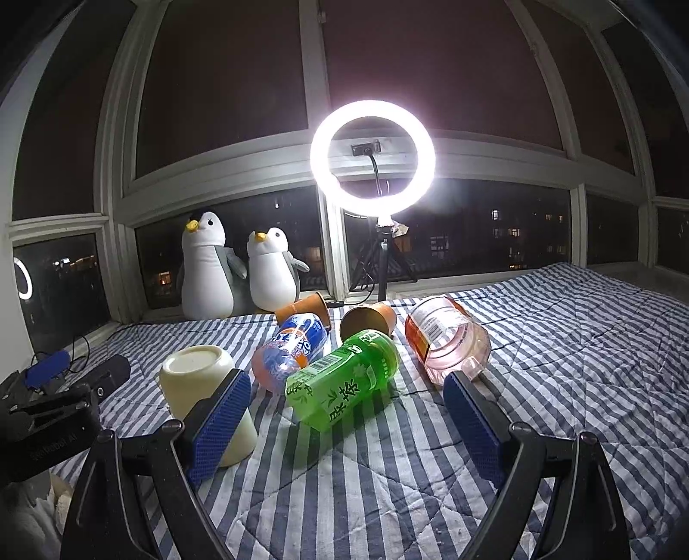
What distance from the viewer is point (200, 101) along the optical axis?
1.801ft

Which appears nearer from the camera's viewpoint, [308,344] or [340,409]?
[340,409]

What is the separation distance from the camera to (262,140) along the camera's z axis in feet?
1.877

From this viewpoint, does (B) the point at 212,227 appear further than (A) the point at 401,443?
Yes

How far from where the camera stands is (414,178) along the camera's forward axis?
51.6cm

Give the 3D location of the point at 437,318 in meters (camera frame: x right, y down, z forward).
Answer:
(0.101, 0.023, 0.280)

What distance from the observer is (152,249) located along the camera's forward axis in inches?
27.61

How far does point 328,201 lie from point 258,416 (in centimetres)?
52.7

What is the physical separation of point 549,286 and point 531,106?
653 millimetres

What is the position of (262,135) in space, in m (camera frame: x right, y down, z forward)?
(-0.225, -0.437, 0.593)

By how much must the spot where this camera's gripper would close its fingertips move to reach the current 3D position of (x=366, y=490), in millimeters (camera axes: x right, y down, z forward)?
(15, 107, 32)

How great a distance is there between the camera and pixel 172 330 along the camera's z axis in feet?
1.763

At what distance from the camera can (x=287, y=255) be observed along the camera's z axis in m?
0.626

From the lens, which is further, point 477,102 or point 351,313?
point 477,102

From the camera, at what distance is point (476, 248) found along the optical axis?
710 millimetres

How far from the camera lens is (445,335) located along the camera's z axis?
0.835 ft

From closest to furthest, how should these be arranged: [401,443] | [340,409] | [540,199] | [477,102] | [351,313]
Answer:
[401,443] → [340,409] → [351,313] → [477,102] → [540,199]

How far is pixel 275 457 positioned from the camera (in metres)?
0.201

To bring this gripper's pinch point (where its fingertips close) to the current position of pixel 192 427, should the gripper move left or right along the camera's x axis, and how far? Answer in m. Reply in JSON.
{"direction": "left", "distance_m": 0.052}

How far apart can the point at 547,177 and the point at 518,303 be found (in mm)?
492

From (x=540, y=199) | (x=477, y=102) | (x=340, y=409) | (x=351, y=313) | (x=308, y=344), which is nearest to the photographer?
(x=340, y=409)

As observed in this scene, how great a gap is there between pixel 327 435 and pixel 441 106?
819 millimetres

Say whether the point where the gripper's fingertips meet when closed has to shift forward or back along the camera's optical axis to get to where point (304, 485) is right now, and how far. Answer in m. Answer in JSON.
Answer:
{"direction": "forward", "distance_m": 0.040}

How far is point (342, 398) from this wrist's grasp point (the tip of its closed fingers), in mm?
115

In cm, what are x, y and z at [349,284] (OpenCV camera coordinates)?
(1.0, -3.8, 71.7)

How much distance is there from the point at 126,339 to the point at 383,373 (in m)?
0.640

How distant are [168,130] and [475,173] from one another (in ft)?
3.038
